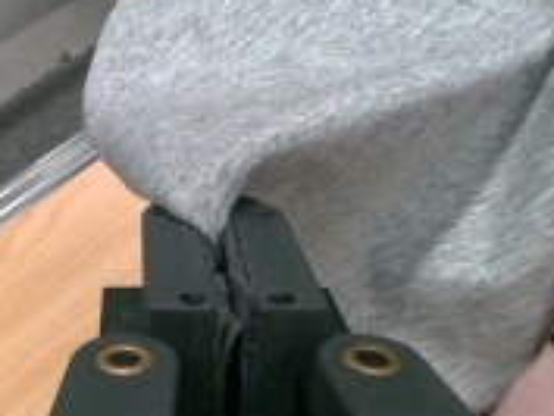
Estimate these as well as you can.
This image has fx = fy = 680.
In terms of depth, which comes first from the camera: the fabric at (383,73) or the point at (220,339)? point at (220,339)
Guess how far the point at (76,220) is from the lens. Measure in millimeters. 410
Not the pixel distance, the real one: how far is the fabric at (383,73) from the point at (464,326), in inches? 2.4
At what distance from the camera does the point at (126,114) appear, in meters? 0.142
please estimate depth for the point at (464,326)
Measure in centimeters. 16.4
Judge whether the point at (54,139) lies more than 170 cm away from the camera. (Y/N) N.
